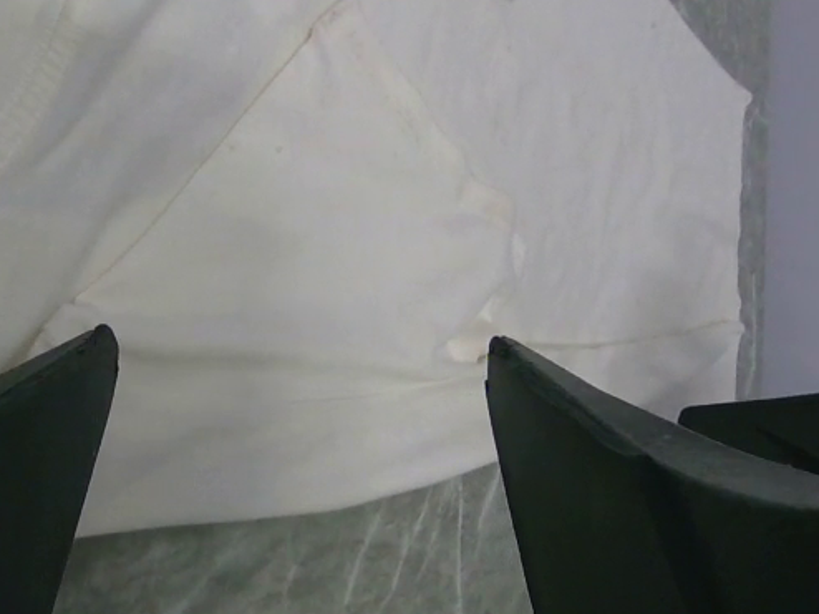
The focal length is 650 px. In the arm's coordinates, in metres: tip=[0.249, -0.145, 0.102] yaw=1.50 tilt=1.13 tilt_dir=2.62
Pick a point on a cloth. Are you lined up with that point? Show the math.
Cloth: at (317, 130)
Spot straight below the gripper: (119, 336)
Error right in the picture ≈ 0.082 m
Error up in the picture ≈ 0.087 m
Picture right, in the arm's axes = (cos(yaw), sin(yaw)) = (cos(1.50), sin(1.50)) = (0.071, 0.997)
Picture up, in the arm's axes = (-sin(yaw), cos(yaw)) = (-0.997, 0.071)
Move = error right · picture right + error up · picture up = 0.082 · (0.071, 0.997) + 0.087 · (-0.997, 0.071) = (-0.081, 0.088) m
Target = tip + move = (0.249, -0.145) + (-0.081, 0.088) = (0.168, -0.057) m
Distance to move = √((-0.081)² + 0.088²) = 0.120 m
Lined up (within 0.02 m)? 0.120 ≥ 0.02, so no
